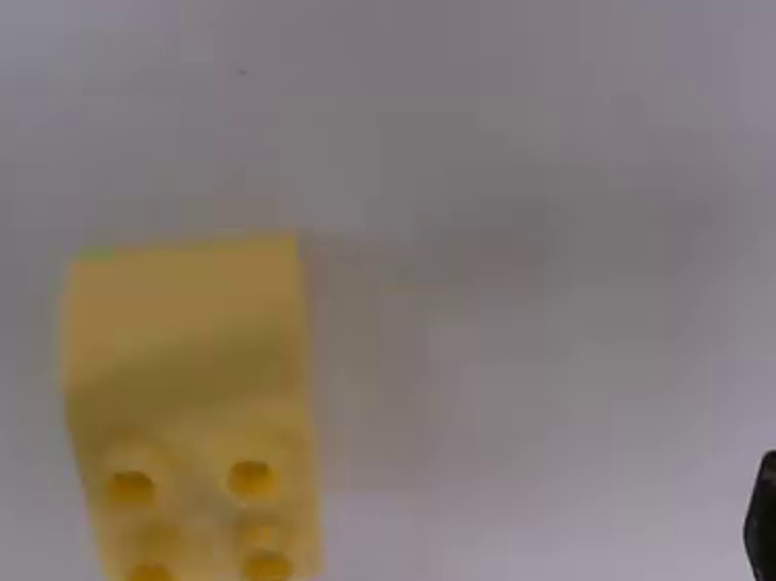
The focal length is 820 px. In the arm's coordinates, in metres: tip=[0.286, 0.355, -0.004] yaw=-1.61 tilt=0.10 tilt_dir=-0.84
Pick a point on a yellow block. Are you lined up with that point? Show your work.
Yellow block: pixel (185, 405)
Where the gripper would land: (340, 357)
Error right in the picture ≈ -0.019 m
Error up in the picture ≈ 0.008 m, ignoring height (the point only appears below the landing spot because of the viewpoint)
Picture right, in the arm's axes = (cos(yaw), sin(yaw)) = (cos(-1.61), sin(-1.61)) = (-0.039, -0.999)
Picture up, in the arm's axes = (-sin(yaw), cos(yaw)) = (0.999, -0.039)
Move = error right × picture right + error up × picture up = -0.019 × (-0.039, -0.999) + 0.008 × (0.999, -0.039) = (0.009, 0.019) m
Target = tip + move = (0.286, 0.355) + (0.009, 0.019) = (0.295, 0.374) m
Distance to move = √(0.009² + 0.019²) = 0.021 m
Lined up (within 0.02 m)? 0.021 ≥ 0.02, so no
